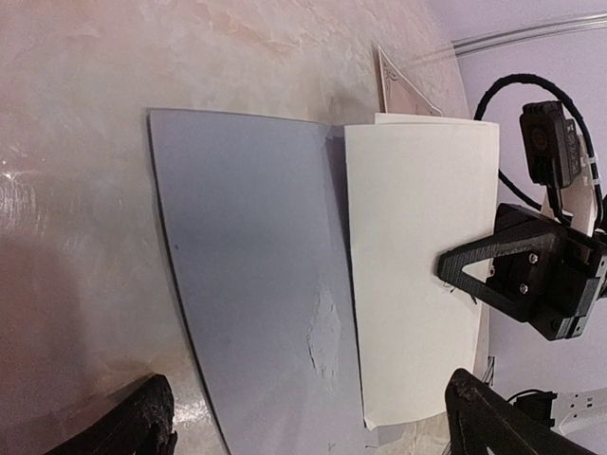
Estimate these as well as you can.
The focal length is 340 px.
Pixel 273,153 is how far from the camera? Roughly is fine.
~148 mm.
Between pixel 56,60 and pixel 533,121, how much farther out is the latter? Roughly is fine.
~93 mm.
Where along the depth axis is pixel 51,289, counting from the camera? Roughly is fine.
~73 mm.
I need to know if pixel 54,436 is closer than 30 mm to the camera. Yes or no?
No.
